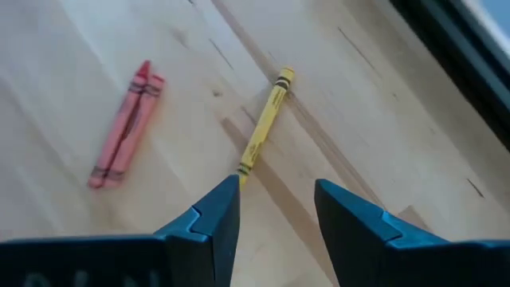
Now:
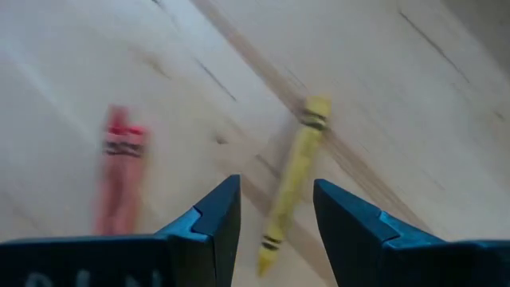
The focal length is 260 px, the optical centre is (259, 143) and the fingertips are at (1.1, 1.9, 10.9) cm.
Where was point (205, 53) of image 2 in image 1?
[217, 36]
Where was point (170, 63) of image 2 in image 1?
[191, 39]
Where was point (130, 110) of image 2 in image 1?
[156, 65]
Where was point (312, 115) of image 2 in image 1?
[282, 79]
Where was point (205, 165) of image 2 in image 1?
[203, 110]
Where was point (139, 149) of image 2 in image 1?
[157, 91]
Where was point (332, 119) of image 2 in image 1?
[294, 84]
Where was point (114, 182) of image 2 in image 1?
[132, 112]
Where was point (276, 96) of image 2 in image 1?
[260, 68]
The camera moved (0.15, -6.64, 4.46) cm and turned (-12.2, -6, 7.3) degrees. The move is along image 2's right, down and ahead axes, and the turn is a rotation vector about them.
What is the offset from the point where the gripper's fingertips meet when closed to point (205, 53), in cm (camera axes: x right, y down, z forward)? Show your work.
In image 1: (217, 36)
Lens distortion: small
Without the rotation = (217, 36) rotated by (12.2, 6, -7.3) degrees = (223, -28)
Disparity in y = -28 - 53 = -81 px
Pixels from centre = -28 - 143 = -171 px
Depth = (focal length * move down - pixels from centre * move ahead) / disparity = (260 * (-6.64) - (-171) * 4.46) / (-81) = (-1726.4 - (-762.66)) / (-81) = -963.74 / (-81) = 11.9 cm
Right of the camera = (x - centre x) * depth / focal length = (205 - 259) * 11.9 / 260 = -2.5 cm
Down from the camera = (y - centre y) * depth / focal length = (53 - 143) * 11.9 / 260 = -4.1 cm
From the fingertips = (right, down, depth) - fingertips = (-2.5, -4.1, 11.9) - (1.1, 1.9, 10.9) = (-3.6, -6.0, 1.0) cm
Would the fingertips close on that exact spot? no
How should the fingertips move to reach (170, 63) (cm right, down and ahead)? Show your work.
In image 1: (191, 39)
Lens distortion: small
Without the rotation = (191, 39) rotated by (12.2, 6, -7.3) degrees = (196, -19)
Disparity in y = -19 - 63 = -82 px
Pixels from centre = -19 - 143 = -162 px
Depth = (focal length * move down - pixels from centre * move ahead) / disparity = (260 * (-6.64) - (-162) * 4.46) / (-82) = (-1726.4 - (-722.52)) / (-82) = -1003.88 / (-82) = 12.2 cm
Right of the camera = (x - centre x) * depth / focal length = (170 - 259) * 12.2 / 260 = -4.2 cm
Down from the camera = (y - centre y) * depth / focal length = (63 - 143) * 12.2 / 260 = -3.8 cm
From the fingertips = (right, down, depth) - fingertips = (-4.2, -3.8, 12.2) - (1.1, 1.9, 10.9) = (-5.3, -5.7, 1.3) cm
Would the fingertips close on that exact spot? no
